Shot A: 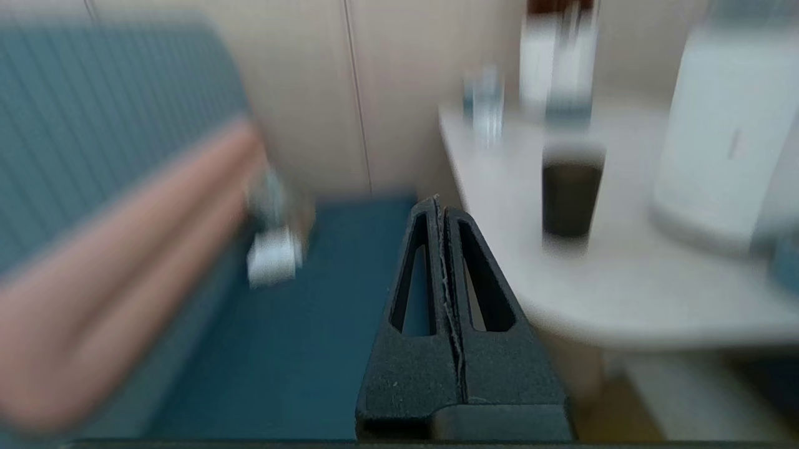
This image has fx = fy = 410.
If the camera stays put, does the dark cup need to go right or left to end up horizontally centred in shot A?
left
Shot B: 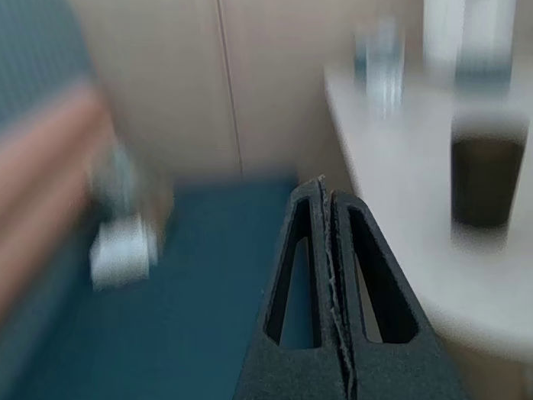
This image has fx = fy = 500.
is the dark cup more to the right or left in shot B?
right
